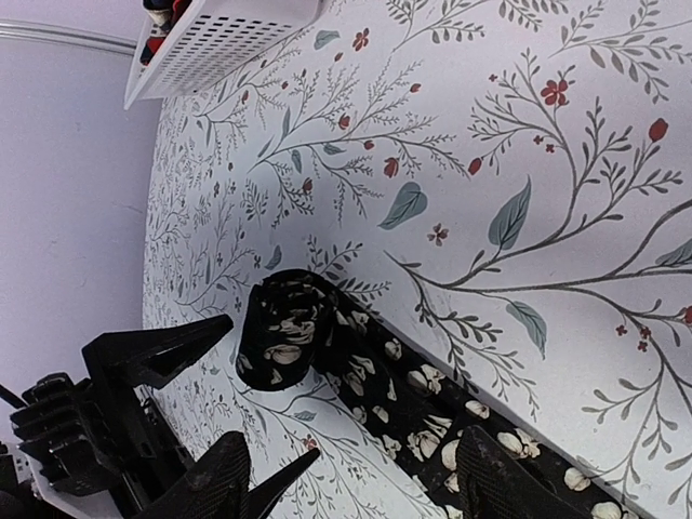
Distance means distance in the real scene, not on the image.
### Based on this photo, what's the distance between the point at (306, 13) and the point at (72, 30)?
approximately 68.5 cm

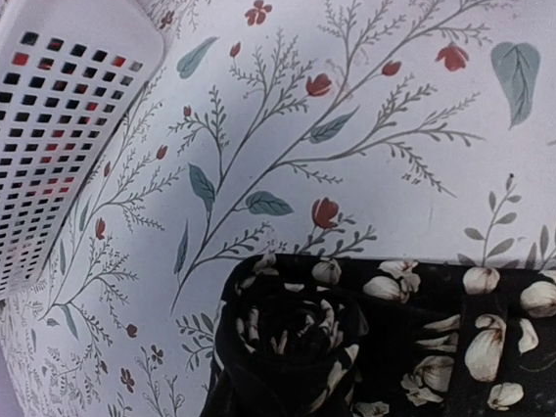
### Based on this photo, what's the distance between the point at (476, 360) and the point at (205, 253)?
approximately 12.3 cm

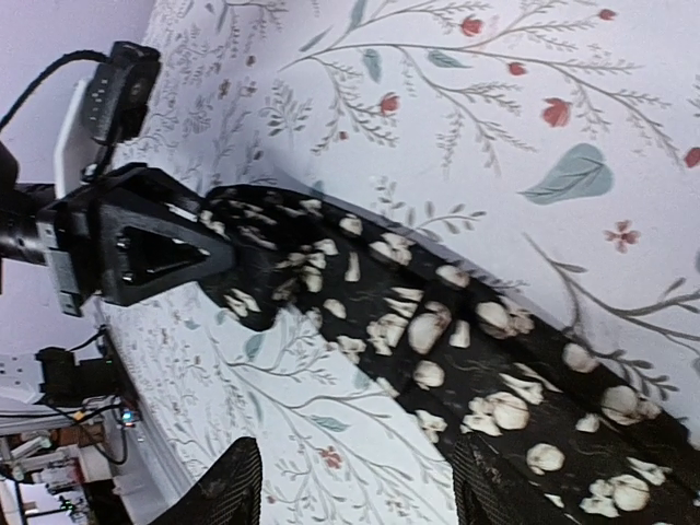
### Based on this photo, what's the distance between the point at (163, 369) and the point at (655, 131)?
approximately 43.8 cm

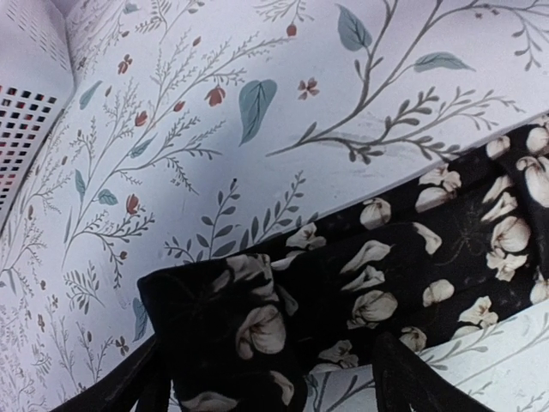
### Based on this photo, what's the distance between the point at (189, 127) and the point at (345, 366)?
approximately 13.5 cm

